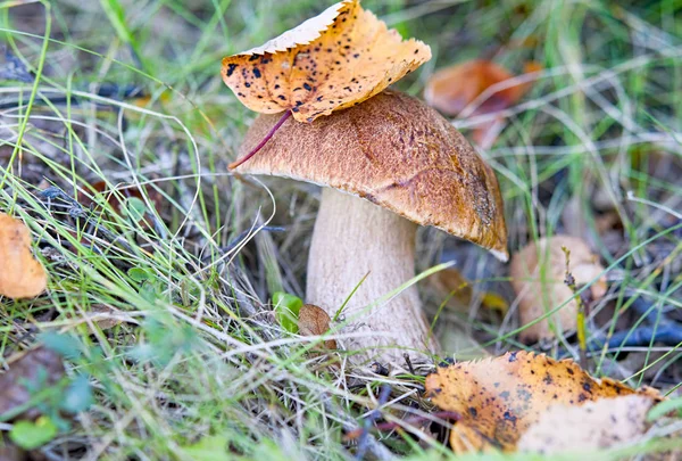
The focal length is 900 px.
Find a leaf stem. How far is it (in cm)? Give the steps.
Location: (262, 142)
Edge pixels: (230, 169), (290, 113)
Size in the image = sqrt((290 - 230)^2 + (169 - 113)^2) = 82 px
Physical size: about 2.5 cm
Distance = focal length * physical size / size in the image = 900 * 2.5 / 82 = 27.4 cm
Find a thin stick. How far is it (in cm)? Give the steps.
Location: (580, 312)
Edge pixels: (565, 247), (587, 368)
Size in the image = sqrt((587 - 565)^2 + (368 - 247)^2) = 123 px
Physical size: about 3.8 cm
Distance = focal length * physical size / size in the image = 900 * 3.8 / 123 = 27.8 cm
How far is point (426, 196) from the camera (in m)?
0.255
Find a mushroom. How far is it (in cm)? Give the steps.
Location: (382, 210)
Edge pixels: (362, 105), (414, 360)
Size in the image = sqrt((414 - 362)^2 + (360 - 105)^2) = 260 px
Physical size: about 7.7 cm
Distance = focal length * physical size / size in the image = 900 * 7.7 / 260 = 26.7 cm
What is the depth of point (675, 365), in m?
0.307
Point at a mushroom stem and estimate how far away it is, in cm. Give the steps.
Location: (387, 270)
Edge pixels: (330, 188), (402, 365)
Size in the image = sqrt((402 - 330)^2 + (365 - 188)^2) = 191 px
Physical size: about 6.2 cm
Distance = focal length * physical size / size in the image = 900 * 6.2 / 191 = 29.2 cm
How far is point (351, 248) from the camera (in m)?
0.292
